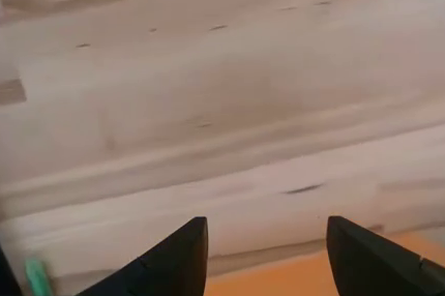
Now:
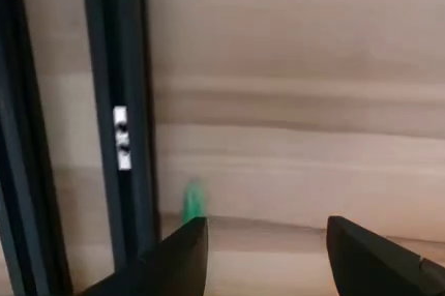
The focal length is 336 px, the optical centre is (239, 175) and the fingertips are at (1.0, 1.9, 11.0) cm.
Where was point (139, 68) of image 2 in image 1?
out of view
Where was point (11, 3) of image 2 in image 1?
out of view
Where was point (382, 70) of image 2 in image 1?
[131, 146]
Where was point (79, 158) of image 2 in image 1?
out of view
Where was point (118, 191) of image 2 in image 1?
out of view
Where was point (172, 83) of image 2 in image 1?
out of view
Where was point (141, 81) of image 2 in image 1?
out of view
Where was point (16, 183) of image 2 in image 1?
out of view
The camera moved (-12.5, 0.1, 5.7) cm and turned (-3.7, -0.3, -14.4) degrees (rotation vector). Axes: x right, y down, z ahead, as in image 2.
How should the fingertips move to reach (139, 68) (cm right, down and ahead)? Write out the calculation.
In image 1: out of view, so can't triangulate
Estimated depth ≈ 14.1 cm
Right of the camera = (x − centre x) × depth / focal length = (139 − 239) × 14.1 / 336 = -4.2 cm
Down from the camera = (y − centre y) × depth / focal length = (68 − 175) × 14.1 / 336 = -4.5 cm
From the fingertips = (right, down, depth) − fingertips = (-4.2, -4.5, 14.1) − (1.0, 1.9, 11.0) = (-5.2, -6.4, 3.1) cm
Between the fingers? no
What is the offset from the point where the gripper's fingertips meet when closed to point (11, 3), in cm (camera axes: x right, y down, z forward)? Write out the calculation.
In image 1: out of view, so can't triangulate
Estimated depth ≈ 13.6 cm
Right of the camera ≈ -9.4 cm
Down from the camera ≈ -7.1 cm
From the fingertips = (right, down, depth) − fingertips = (-9.4, -7.1, 13.6) − (1.0, 1.9, 11.0) = (-10.4, -9.0, 2.6) cm
Between the fingers? no
